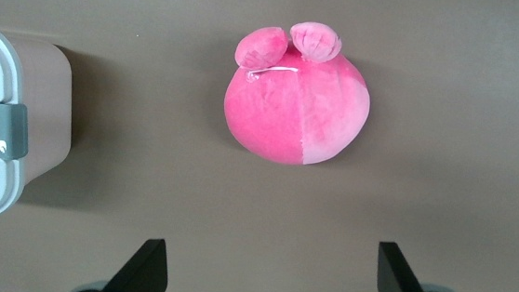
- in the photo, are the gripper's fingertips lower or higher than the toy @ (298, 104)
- lower
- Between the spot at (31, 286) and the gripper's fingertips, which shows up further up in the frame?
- the gripper's fingertips
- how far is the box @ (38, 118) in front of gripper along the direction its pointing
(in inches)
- 12.0 in
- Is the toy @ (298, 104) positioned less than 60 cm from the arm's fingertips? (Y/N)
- Y
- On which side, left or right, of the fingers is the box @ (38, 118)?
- left
